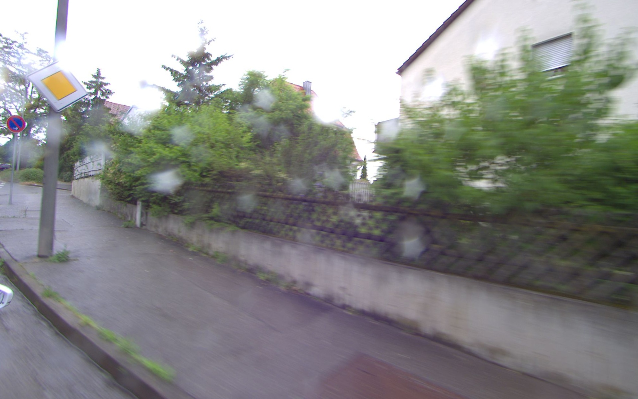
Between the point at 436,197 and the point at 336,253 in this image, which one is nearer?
the point at 436,197

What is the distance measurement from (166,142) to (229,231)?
13.8ft

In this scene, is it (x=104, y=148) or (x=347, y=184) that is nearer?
(x=347, y=184)

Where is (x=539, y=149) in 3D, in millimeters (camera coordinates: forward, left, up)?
(3403, -2273, 591)

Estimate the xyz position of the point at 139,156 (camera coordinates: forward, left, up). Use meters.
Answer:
(9.47, 5.23, 1.45)

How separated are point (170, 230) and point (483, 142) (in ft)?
23.4

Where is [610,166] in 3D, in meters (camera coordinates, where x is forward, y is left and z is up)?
(3.26, -2.89, 0.41)

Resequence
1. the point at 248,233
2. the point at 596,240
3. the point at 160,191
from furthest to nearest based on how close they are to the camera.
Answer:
1. the point at 160,191
2. the point at 248,233
3. the point at 596,240

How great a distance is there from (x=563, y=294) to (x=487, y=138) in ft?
5.83

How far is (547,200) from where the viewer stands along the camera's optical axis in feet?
10.7

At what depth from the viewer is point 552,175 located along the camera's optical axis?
3213 millimetres

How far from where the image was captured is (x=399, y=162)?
15.5 ft

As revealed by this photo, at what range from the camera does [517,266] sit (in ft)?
10.5

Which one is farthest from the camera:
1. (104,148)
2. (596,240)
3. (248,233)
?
(104,148)

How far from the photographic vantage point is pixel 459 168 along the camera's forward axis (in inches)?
172

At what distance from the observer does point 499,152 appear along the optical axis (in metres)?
3.33

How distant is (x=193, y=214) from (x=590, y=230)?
6915mm

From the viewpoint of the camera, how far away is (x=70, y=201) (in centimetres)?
1482

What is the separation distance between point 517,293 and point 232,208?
4987 millimetres

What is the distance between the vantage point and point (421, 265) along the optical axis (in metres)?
4.14

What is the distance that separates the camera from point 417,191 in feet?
13.5

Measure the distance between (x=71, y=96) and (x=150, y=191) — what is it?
3.52m

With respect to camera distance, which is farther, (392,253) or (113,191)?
(113,191)
